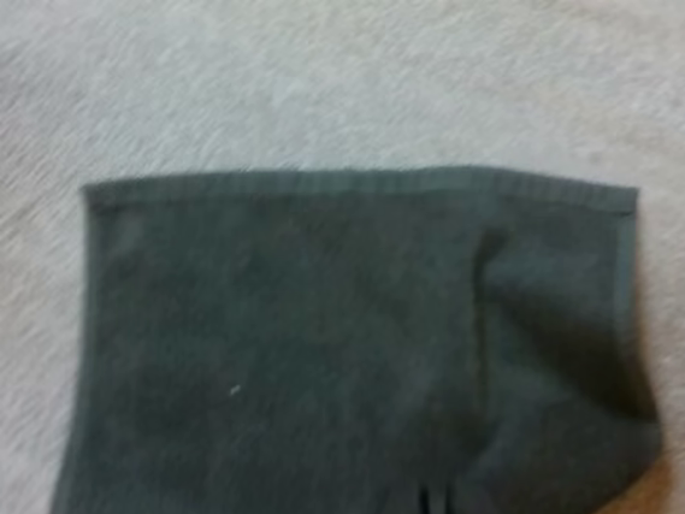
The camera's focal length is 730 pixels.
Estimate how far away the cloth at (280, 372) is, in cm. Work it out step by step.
Physical size ≈ 23.6 cm
Opposite edges: (80, 372), (645, 372)
Size in pixels = 645 - 80 = 565 px
Depth = focal length * physical size / size in pixels = 730 * 23.6 / 565 = 30.5 cm
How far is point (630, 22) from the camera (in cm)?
31.0
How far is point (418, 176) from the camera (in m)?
0.31
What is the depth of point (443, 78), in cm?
30.9
